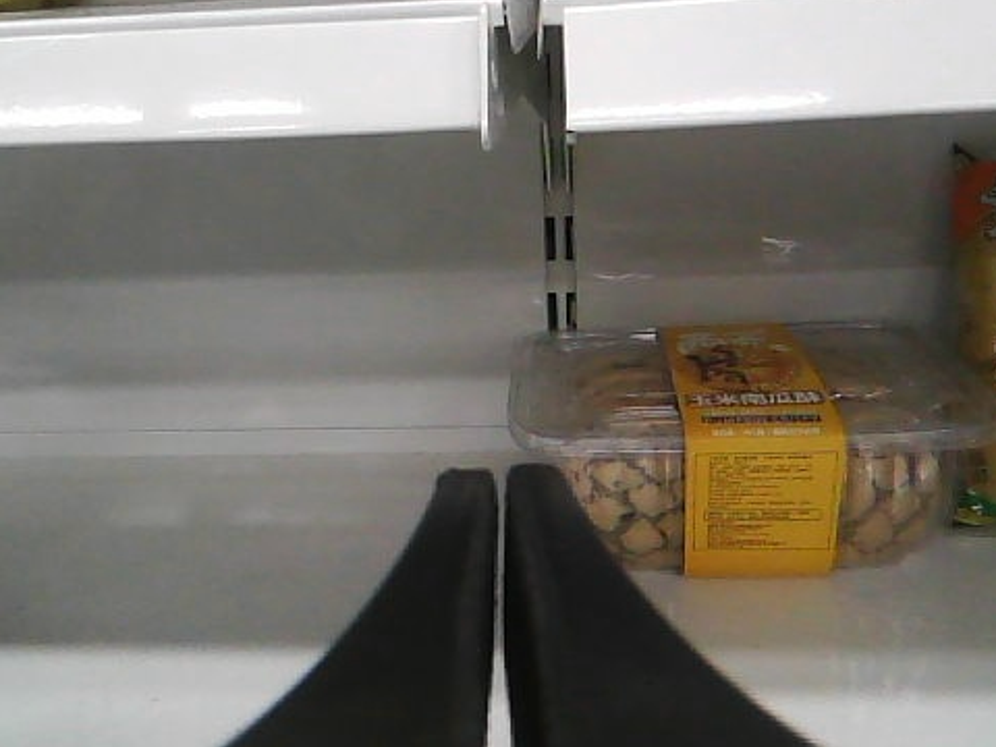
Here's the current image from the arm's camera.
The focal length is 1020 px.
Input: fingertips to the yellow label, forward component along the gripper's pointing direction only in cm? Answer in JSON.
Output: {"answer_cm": 31.7}
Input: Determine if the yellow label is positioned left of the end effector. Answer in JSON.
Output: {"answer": false}
